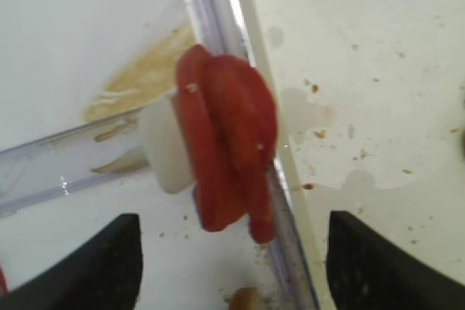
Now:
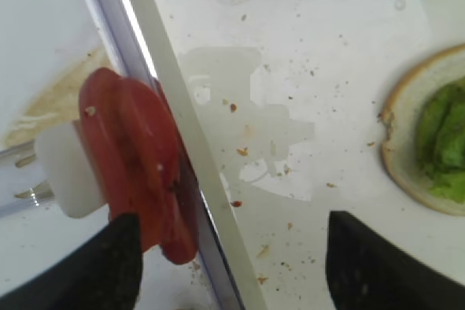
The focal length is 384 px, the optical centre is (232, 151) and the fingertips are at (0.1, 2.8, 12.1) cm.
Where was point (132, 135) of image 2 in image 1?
[226, 114]
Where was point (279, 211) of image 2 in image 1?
[351, 195]
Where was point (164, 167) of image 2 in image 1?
[264, 147]
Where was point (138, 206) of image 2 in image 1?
[220, 185]
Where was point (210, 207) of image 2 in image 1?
[289, 188]
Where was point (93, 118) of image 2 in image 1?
[193, 95]
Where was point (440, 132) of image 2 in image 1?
out of view
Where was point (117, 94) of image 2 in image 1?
[209, 71]
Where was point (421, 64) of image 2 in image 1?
out of view
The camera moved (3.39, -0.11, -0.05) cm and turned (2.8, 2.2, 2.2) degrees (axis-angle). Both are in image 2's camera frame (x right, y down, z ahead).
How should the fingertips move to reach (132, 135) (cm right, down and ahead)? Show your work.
Same point in image 1: (226, 114)
Lens distortion: small
Corrected for the turn = (226, 114) rotated by (-2.8, -2.2, -2.2) degrees = (210, 133)
Parallax in x = 210 - 132 = 78 px
Pixels from centre = 210 - 232 = -22 px
Depth = (focal length * move right - pixels from centre * move ahead) / parallax = (384 * 3.39 - (-22) * (-0.05)) / 78 = (1301.76 - 1.1) / 78 = 1300.66 / 78 = 16.7 cm
Right of the camera = (x - centre x) * depth / focal length = (132 - 232) * 16.7 / 384 = -4.3 cm
Down from the camera = (y - centre y) * depth / focal length = (135 - 151) * 16.7 / 384 = -0.7 cm
Offset = (right, down, depth) - fingertips = (-4.3, -0.7, 16.7) - (0.1, 2.8, 12.1) = (-4.4, -3.5, 4.6) cm
Between the fingers? no
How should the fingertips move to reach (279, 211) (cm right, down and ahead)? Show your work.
Same point in image 1: (351, 195)
Lens distortion: small
Corrected for the turn = (351, 195) rotated by (-2.8, -2.2, -2.2) degrees = (338, 209)
Parallax in x = 338 - 279 = 59 px
Pixels from centre = 338 - 232 = 106 px
Depth = (focal length * move right - pixels from centre * move ahead) / parallax = (384 * 3.39 - 106 * (-0.05)) / 59 = (1301.76 - (-5.3)) / 59 = 1307.06 / 59 = 22.2 cm
Right of the camera = (x - centre x) * depth / focal length = (279 - 232) * 22.2 / 384 = 2.7 cm
Down from the camera = (y - centre y) * depth / focal length = (211 - 151) * 22.2 / 384 = 3.5 cm
Offset = (right, down, depth) - fingertips = (2.7, 3.5, 22.2) - (0.1, 2.8, 12.1) = (2.6, 0.7, 10.1) cm
Between the fingers? no
